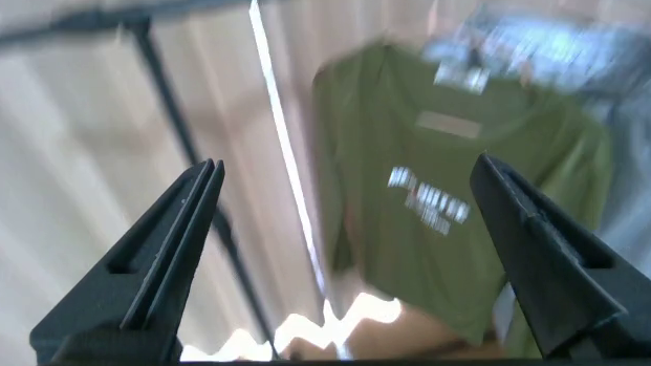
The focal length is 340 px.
### What is the depth value of point column 132, row 98, in cm?
57.5 cm

### is point column 560, row 111 behind point column 175, row 61 depth-wise
Yes or no?
no

### What is the distance between the camera and point column 101, row 155, in cm?
61.2 cm

